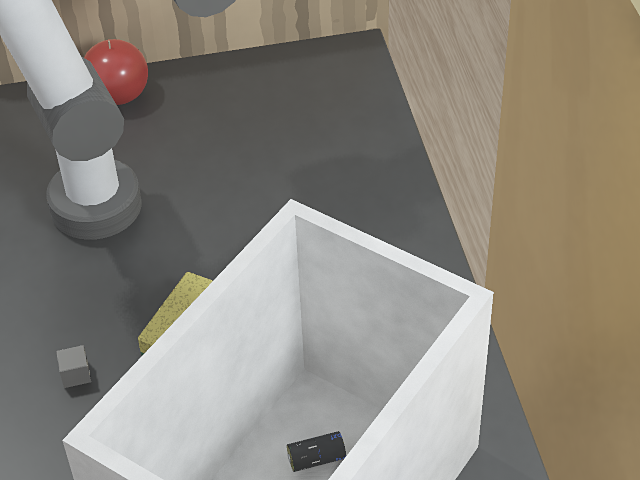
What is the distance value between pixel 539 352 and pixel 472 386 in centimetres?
73.3

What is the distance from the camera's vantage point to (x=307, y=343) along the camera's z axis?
128.5cm

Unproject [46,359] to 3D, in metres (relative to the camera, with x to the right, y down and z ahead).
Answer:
(-0.272, 0.119, 1.340)

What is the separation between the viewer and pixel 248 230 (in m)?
1.453

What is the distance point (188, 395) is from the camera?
1.125m

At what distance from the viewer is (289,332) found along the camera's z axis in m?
1.252

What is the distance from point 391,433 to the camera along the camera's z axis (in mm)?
1014

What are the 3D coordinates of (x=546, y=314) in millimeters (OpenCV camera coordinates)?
(302, 99, 1799)

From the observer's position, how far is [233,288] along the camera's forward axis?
3.664 ft

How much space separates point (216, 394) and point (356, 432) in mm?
163

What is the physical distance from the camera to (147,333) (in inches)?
52.06

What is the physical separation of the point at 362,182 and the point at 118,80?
30.8 cm

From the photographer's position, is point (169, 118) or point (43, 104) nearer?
point (43, 104)

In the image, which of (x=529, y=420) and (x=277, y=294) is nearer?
(x=277, y=294)

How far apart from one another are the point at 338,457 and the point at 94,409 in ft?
0.943

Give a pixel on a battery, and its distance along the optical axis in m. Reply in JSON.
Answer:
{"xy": [316, 451], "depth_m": 1.225}

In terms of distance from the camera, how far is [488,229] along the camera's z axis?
261.6 centimetres

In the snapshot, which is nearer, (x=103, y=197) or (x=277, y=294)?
(x=277, y=294)
